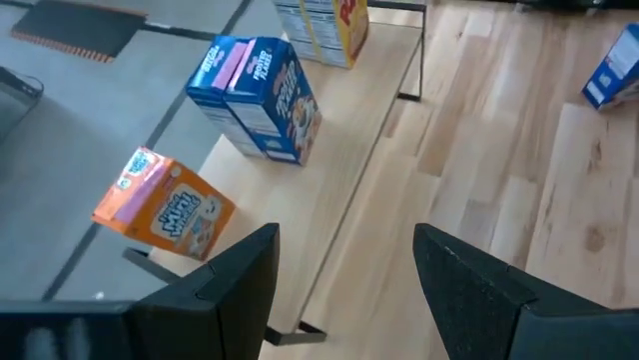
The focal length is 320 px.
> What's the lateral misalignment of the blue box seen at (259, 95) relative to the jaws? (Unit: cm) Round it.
Left 6 cm.
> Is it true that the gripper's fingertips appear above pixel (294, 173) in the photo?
No.
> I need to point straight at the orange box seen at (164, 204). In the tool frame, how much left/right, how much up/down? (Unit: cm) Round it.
Left 14 cm, down 6 cm.
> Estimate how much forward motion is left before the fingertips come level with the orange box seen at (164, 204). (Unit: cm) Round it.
15 cm.
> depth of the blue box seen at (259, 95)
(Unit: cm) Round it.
27 cm.
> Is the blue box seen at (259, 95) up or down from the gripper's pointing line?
Up.
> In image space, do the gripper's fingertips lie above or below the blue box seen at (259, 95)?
Below.
